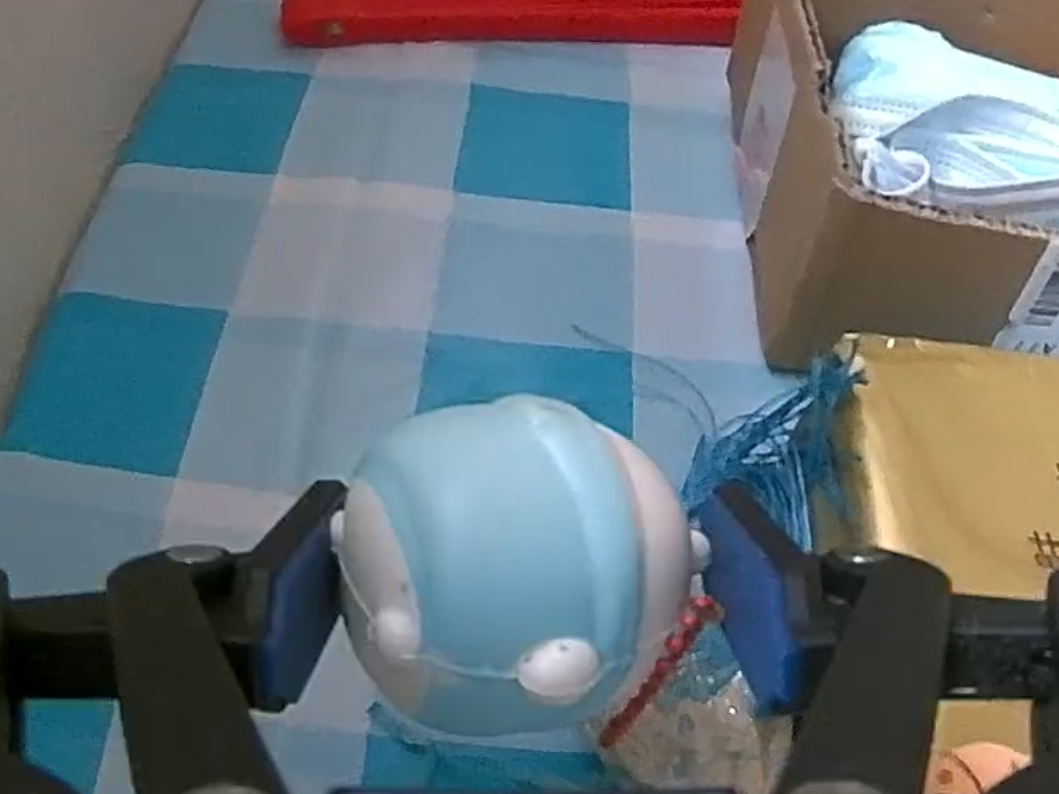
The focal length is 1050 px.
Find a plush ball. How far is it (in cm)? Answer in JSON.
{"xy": [516, 553], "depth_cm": 11.2}
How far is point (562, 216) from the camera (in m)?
0.32
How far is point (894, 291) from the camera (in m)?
0.25
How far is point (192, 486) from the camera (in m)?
0.24
